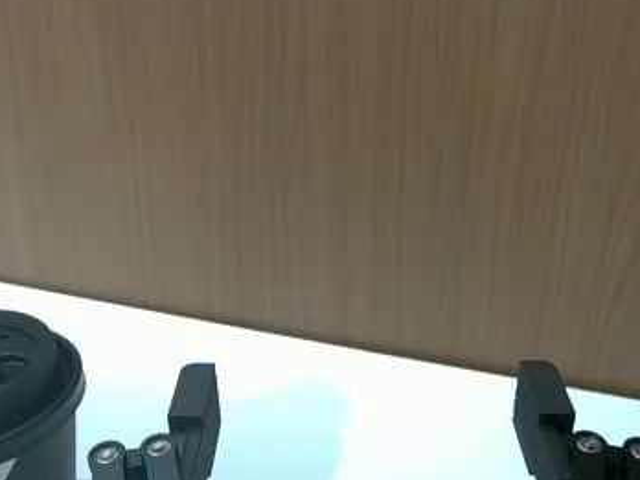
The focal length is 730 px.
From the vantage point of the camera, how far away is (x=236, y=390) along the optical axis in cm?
43.6

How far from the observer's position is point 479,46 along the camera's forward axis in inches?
14.97

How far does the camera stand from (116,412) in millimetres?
414

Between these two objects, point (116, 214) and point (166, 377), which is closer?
point (166, 377)

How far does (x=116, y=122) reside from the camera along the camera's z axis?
471mm

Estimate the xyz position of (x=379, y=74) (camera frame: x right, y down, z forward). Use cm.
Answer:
(3.3, -9.3, 40.3)

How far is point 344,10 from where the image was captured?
1.296 ft

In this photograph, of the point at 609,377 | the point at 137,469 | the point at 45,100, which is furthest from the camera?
the point at 45,100

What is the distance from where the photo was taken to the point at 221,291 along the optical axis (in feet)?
1.636

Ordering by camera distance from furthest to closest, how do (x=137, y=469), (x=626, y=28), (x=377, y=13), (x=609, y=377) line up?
(x=609, y=377) > (x=377, y=13) > (x=626, y=28) > (x=137, y=469)

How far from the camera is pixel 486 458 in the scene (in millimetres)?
378

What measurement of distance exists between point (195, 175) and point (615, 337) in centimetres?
27.5

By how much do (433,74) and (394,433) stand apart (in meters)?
0.198

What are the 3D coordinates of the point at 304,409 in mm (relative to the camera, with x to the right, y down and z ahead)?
(-9, 97, 418)

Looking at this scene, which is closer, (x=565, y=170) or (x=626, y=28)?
(x=626, y=28)

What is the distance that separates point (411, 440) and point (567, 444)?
0.248 meters

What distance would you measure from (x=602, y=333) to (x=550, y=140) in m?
0.121

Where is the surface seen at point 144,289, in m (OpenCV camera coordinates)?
(-0.126, 0.036, 0.520)

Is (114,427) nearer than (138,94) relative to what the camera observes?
Yes

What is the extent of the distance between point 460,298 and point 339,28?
17.6cm

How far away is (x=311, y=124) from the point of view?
428 mm

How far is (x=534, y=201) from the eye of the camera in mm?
404

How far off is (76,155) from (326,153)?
0.593ft
